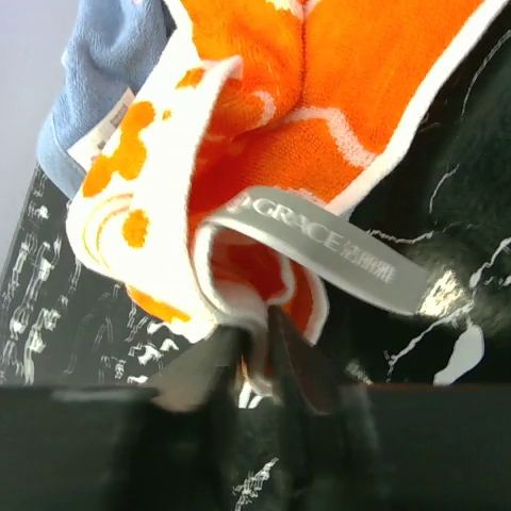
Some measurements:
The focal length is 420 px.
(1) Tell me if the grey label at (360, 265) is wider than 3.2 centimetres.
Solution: nope
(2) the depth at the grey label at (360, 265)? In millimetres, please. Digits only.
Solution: 108
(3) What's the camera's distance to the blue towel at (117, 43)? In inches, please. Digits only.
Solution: 8.4
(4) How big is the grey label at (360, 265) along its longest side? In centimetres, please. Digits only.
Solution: 5.9
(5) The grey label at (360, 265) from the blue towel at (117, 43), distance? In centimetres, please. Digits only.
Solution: 18.4
